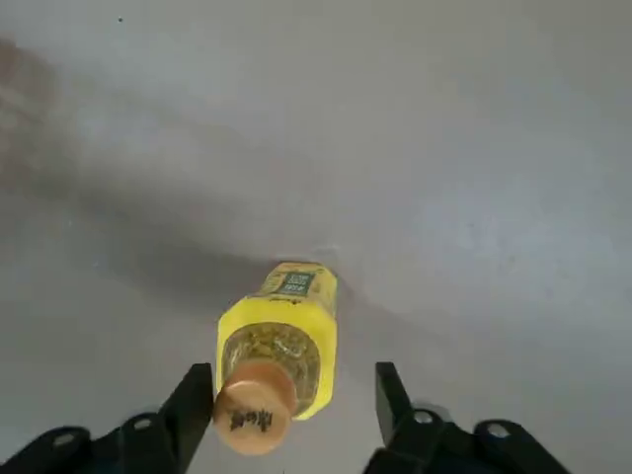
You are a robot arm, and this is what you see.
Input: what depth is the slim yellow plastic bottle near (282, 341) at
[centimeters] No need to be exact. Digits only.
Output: 17
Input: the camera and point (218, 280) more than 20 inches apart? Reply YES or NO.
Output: NO
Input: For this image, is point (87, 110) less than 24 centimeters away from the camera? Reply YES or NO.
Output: NO
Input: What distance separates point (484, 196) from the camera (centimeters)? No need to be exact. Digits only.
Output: 34
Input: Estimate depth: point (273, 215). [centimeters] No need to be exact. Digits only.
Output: 35
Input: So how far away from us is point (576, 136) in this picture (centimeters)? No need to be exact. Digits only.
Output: 33
